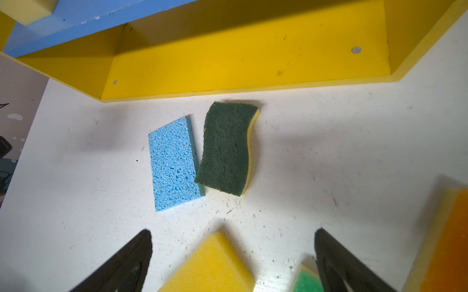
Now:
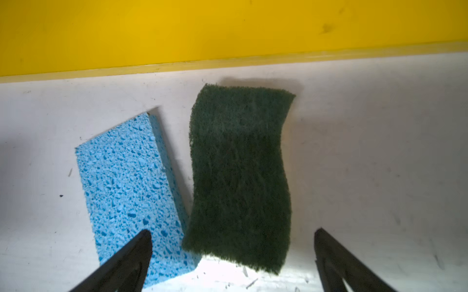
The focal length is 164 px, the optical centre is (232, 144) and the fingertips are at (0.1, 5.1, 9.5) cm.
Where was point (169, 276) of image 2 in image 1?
[186, 199]
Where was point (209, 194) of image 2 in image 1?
[210, 155]
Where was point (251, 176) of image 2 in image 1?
[230, 146]
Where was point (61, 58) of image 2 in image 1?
[146, 88]
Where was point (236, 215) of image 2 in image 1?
[221, 165]
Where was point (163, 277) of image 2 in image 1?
[183, 200]
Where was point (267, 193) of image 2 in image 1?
[237, 154]
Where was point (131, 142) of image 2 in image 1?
[175, 131]
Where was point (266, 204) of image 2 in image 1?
[236, 160]
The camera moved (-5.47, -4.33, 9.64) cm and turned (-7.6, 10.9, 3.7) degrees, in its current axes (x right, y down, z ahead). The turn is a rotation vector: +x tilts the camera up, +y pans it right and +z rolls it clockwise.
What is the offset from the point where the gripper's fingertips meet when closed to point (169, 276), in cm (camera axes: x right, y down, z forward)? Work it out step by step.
Match in image 1: (186, 199)
Lens distortion: small
With the camera's turn undone = (186, 199) rotated by (7.6, -10.9, -3.7) degrees = (156, 183)
Disparity in y = 183 − 276 = -93 px
Pixels from centre = 183 − 144 = 39 px
Depth = (focal length × move down − pixels from centre × move ahead) / disparity = (164 × (-4.33) − 39 × 9.64) / (-93) = (-710.12 − 375.96) / (-93) = -1086.08 / (-93) = 11.7 cm
Right of the camera ≈ -4.5 cm
Down from the camera ≈ 8.8 cm
From the fingertips = (right, down, depth) − fingertips = (-4.5, 8.8, 11.7) − (0.1, 5.1, 9.5) = (-4.6, 3.7, 2.2) cm
Would the fingertips close on that exact spot? no
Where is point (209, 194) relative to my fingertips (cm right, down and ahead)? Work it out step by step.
Match in image 1: (210, 155)
Lens distortion: small
With the camera's turn undone = (210, 155) rotated by (7.6, -10.9, -3.7) degrees = (177, 136)
Disparity in y = 136 − 194 = -58 px
Pixels from centre = 136 − 144 = -8 px
Depth = (focal length × move down − pixels from centre × move ahead) / disparity = (164 × (-4.33) − (-8) × 9.64) / (-58) = (-710.12 − (-77.12)) / (-58) = -633 / (-58) = 10.9 cm
Right of the camera ≈ -1.6 cm
Down from the camera ≈ 3.1 cm
From the fingertips = (right, down, depth) − fingertips = (-1.6, 3.1, 10.9) − (0.1, 5.1, 9.5) = (-1.7, -2.0, 1.4) cm
Would the fingertips close on that exact spot? no
